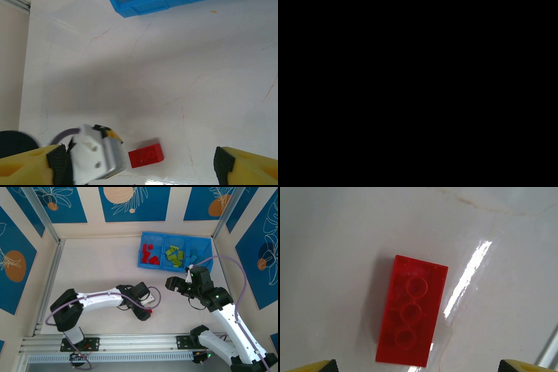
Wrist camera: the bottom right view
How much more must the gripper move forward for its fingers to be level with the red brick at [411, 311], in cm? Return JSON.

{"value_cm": 3.3}

